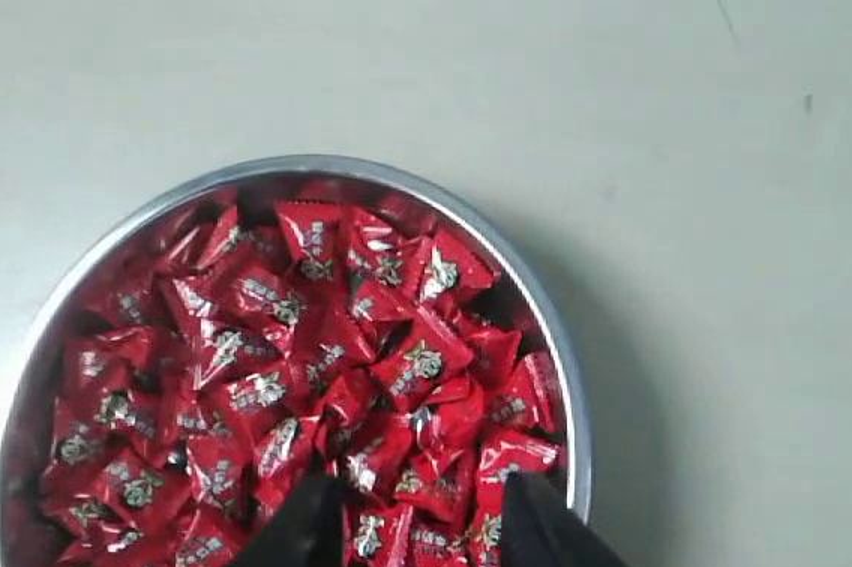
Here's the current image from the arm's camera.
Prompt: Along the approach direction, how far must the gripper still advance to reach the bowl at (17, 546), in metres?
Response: about 0.138 m

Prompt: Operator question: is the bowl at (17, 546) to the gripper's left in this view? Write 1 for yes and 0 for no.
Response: 1

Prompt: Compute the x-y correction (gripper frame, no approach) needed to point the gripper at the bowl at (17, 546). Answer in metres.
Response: 0.154 m left, then 0.105 m down

